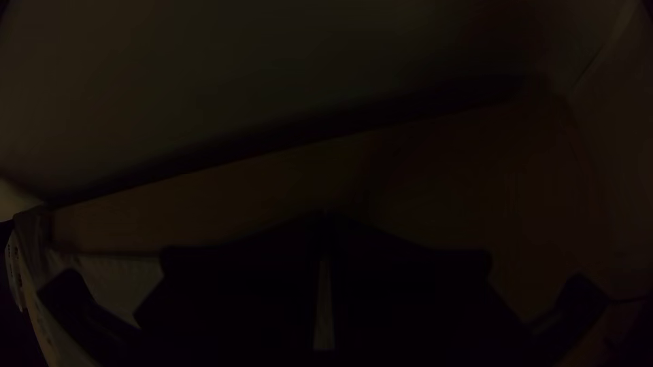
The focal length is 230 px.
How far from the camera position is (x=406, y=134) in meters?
0.147

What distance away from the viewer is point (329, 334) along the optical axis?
0.085 m

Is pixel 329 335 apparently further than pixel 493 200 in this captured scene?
No

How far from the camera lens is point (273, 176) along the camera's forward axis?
143mm

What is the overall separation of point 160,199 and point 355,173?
14.4 cm

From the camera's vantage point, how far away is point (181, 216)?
0.136 m

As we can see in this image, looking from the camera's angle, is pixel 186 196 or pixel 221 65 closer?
pixel 221 65

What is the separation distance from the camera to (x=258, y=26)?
101 millimetres

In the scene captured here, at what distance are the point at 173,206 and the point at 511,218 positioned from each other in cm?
23.7

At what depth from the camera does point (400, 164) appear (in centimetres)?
13.9

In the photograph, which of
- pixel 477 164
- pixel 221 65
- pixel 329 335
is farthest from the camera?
pixel 477 164

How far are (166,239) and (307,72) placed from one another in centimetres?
14.9

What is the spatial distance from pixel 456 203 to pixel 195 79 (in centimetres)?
17.4

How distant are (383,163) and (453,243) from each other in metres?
0.067

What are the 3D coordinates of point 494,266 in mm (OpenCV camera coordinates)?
(107, 71, 107)

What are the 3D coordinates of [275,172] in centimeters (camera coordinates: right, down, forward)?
(-3.1, 1.1, 14.3)

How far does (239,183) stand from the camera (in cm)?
14.3

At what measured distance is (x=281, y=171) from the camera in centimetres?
14.3

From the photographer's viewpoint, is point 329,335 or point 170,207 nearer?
point 329,335

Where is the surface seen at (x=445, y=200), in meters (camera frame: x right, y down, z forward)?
(0.074, 0.028, 0.128)

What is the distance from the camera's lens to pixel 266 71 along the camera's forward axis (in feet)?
0.416

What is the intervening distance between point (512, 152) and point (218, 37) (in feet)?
0.683

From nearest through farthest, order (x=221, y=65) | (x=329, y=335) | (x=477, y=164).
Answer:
1. (x=329, y=335)
2. (x=221, y=65)
3. (x=477, y=164)
